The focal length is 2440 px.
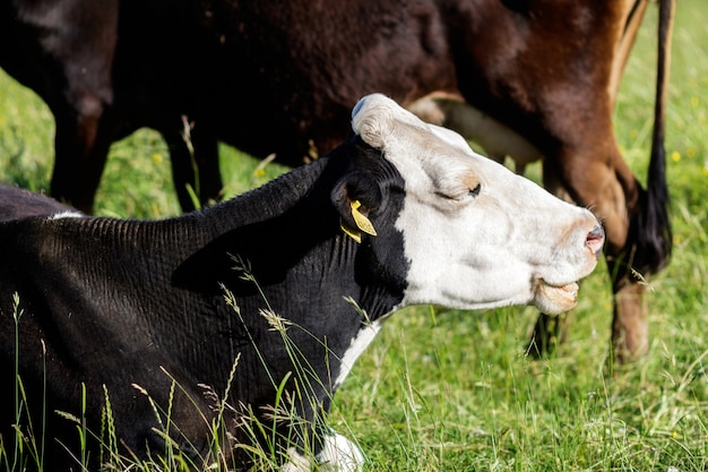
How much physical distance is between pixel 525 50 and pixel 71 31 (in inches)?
84.5

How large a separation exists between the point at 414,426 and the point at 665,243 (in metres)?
3.16

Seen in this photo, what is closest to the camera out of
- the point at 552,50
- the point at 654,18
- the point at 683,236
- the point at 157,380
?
the point at 157,380

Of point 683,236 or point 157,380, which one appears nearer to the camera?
point 157,380

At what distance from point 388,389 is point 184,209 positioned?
3.22 m

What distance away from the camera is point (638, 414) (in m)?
9.41

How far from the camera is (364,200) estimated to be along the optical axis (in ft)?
22.3

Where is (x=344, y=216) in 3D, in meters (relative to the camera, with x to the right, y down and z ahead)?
(-0.03, -0.05, 6.58)

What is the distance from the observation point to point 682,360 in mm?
10195

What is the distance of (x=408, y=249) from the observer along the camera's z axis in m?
7.18

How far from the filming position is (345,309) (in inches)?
287

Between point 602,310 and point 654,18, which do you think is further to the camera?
point 654,18

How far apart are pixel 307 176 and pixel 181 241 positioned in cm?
43

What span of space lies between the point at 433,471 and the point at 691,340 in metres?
3.53

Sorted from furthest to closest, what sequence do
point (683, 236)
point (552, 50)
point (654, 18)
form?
point (654, 18)
point (683, 236)
point (552, 50)

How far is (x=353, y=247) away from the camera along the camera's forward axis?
23.6 ft

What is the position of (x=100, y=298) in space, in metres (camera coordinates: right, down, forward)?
(-0.74, 0.18, 7.12)

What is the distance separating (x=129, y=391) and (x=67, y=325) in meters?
0.27

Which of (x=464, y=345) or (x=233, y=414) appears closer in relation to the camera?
(x=233, y=414)

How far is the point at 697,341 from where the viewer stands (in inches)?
383

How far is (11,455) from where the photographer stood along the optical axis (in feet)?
23.4

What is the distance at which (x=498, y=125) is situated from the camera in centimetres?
1085

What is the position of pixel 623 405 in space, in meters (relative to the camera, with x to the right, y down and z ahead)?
(1.05, 0.66, 9.47)
